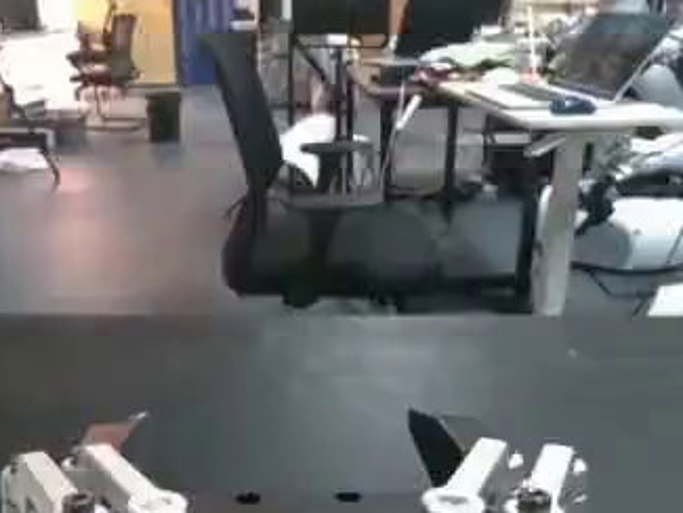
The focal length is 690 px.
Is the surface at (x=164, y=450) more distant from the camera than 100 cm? nope
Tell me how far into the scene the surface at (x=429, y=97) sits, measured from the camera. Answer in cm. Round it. 217
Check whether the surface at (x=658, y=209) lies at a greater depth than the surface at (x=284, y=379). yep
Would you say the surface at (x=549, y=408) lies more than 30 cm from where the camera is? yep
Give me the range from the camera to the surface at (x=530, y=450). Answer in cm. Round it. 45
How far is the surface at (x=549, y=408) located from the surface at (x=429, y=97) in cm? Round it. 178
